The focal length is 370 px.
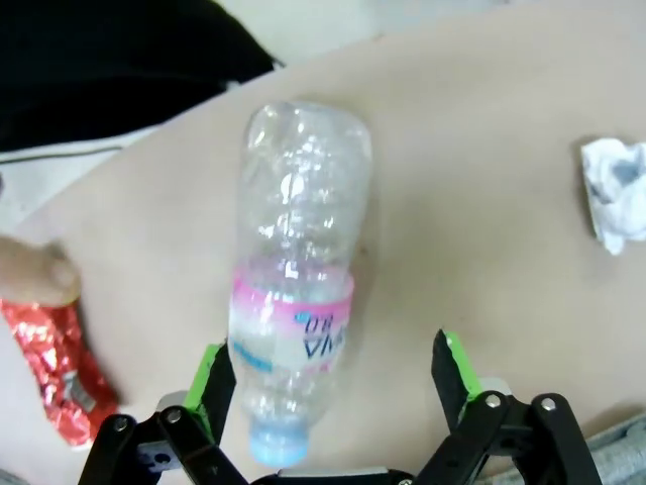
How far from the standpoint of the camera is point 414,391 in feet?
0.621

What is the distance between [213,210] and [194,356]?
88mm

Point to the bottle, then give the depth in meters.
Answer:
[295,272], 0.129 meters

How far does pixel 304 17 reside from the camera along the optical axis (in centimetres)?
92.0

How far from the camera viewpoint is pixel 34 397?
251 millimetres

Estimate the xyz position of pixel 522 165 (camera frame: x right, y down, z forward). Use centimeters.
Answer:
(9.5, -4.1, 15.4)

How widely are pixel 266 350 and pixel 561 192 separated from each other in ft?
0.508

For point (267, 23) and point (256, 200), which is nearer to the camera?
point (256, 200)

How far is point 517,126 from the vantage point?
0.491 feet

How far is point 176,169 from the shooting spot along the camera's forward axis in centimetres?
17.8

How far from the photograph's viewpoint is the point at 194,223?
0.184 meters

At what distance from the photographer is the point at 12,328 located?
178 mm

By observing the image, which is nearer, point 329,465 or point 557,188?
point 557,188

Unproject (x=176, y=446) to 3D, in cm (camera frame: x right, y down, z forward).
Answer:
(-3.7, 5.0, 8.1)

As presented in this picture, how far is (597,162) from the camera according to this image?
132 millimetres

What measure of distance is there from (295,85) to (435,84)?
65 mm

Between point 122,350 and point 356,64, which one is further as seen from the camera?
point 122,350

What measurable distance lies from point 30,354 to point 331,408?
0.198 metres
